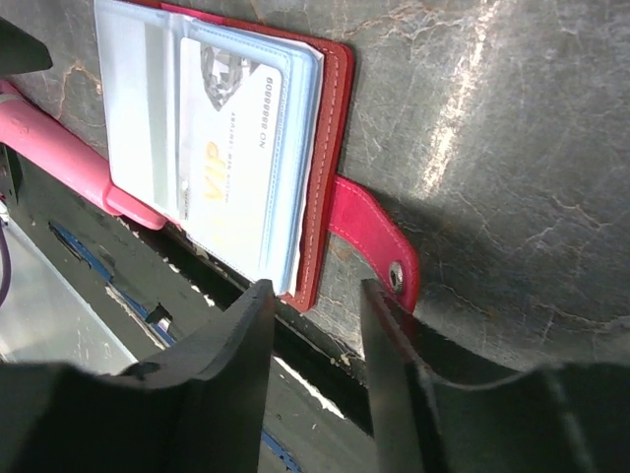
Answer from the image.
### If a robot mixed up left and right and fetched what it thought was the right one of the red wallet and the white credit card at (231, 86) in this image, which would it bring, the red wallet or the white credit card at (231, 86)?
the white credit card

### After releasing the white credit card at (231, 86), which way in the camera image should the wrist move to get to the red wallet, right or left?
right

